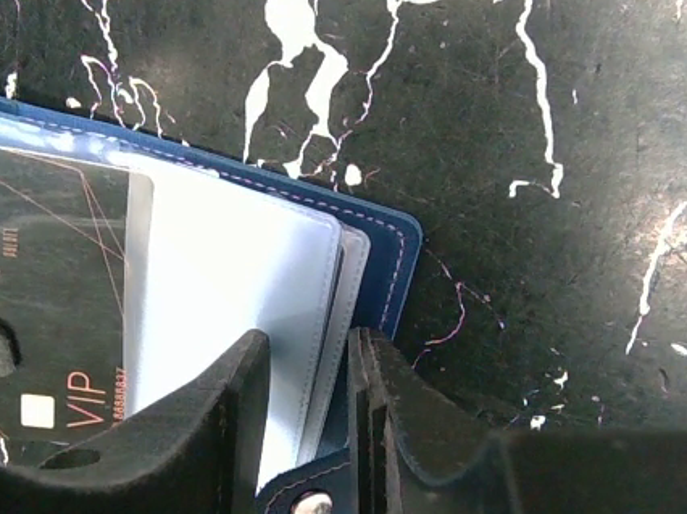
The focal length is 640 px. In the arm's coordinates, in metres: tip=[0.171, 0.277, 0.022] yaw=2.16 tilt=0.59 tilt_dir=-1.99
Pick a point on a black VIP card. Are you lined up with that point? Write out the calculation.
Black VIP card: pixel (21, 231)
Spot straight below the gripper: (308, 340)
Error right in the picture ≈ -0.069 m
Error up in the picture ≈ 0.022 m
Picture right, in the arm's axes = (cos(yaw), sin(yaw)) = (cos(2.16), sin(2.16)) = (-0.556, 0.831)
Picture up, in the arm's axes = (-sin(yaw), cos(yaw)) = (-0.831, -0.556)
Move = error right × picture right + error up × picture up = -0.069 × (-0.556, 0.831) + 0.022 × (-0.831, -0.556) = (0.020, -0.070) m
Target = tip + move = (0.171, 0.277) + (0.020, -0.070) = (0.191, 0.207) m
Distance to move = √(0.020² + (-0.070)²) = 0.073 m
Lined up (within 0.02 m)? 0.073 ≥ 0.02, so no
